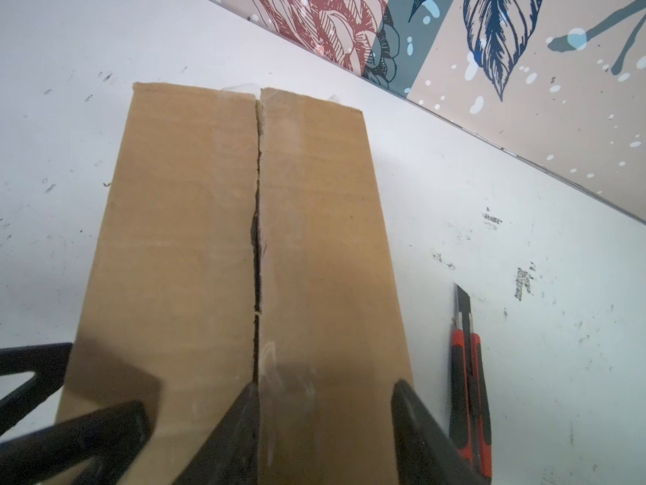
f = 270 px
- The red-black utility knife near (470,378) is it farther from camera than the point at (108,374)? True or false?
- true
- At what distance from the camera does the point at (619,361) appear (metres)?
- 0.345m
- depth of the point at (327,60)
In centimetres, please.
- 48.2cm
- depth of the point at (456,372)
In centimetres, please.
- 28.4cm
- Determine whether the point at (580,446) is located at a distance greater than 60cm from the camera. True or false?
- false
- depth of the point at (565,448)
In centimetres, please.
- 28.8cm
